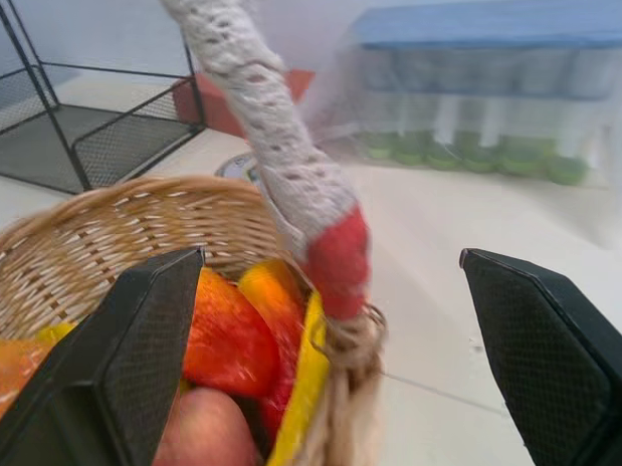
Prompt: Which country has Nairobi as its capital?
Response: Nairobi is the capital of Kenya.

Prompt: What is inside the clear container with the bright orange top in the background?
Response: The container's top is blue, not orange, and round green shapes are visible at its bottom.

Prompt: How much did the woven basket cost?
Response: Can't tell from the photo.

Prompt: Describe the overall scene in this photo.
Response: A wicker basket with a wrapped handle holds colorful fruit-like items on a pale surface. Behind it are a dark mesh tray and a clear container with a blue top. Dark gripper fingers reach in from both sides of the view.

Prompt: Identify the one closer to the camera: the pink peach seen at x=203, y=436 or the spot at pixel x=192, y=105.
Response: pink peach seen at x=203, y=436

